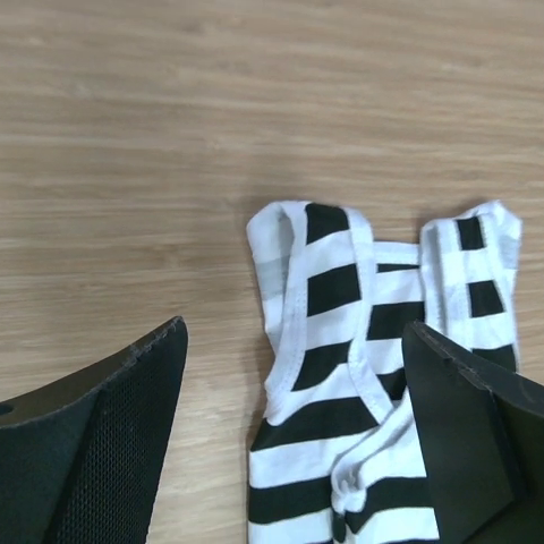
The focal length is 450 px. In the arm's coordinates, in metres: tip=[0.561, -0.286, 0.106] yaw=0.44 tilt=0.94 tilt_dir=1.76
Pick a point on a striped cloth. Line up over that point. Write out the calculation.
Striped cloth: at (336, 461)
Going straight down, the gripper lands at: (247, 312)
Error right in the picture ≈ 0.047 m
Error up in the picture ≈ -0.081 m
Picture right, in the arm's axes = (cos(yaw), sin(yaw)) = (cos(0.44), sin(0.44)) = (0.905, 0.426)
Picture up, in the arm's axes = (-sin(yaw), cos(yaw)) = (-0.426, 0.905)
Move = error right * picture right + error up * picture up = 0.047 * (0.905, 0.426) + (-0.081) * (-0.426, 0.905) = (0.077, -0.053) m
Goal = tip + move = (0.561, -0.286) + (0.077, -0.053) = (0.638, -0.339) m
Distance to move = sqrt(0.077^2 + (-0.053)^2) = 0.093 m
Lined up before moving (within 0.02 m)? 0.093 >= 0.02, so no
